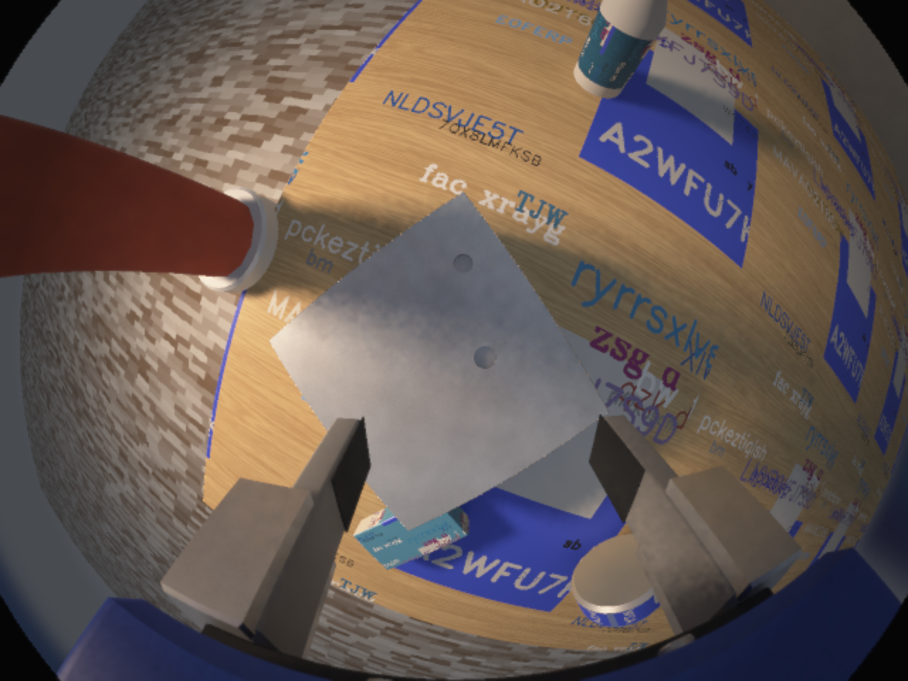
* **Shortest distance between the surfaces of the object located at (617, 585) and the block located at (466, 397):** 145 millimetres
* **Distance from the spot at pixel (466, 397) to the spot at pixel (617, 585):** 201 millimetres
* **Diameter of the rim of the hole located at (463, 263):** 9 millimetres
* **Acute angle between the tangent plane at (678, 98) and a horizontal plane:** 0 deg
